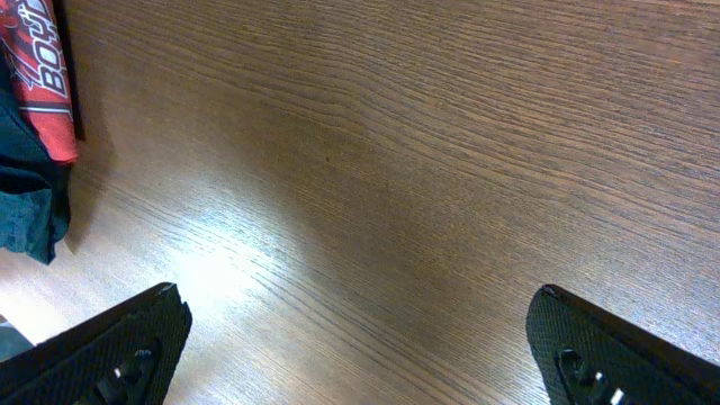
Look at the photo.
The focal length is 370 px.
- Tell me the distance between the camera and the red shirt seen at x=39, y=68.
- roughly 36.5 centimetres
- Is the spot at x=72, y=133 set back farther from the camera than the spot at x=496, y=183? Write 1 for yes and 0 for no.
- 1
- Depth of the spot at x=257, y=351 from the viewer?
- roughly 36.0 centimetres
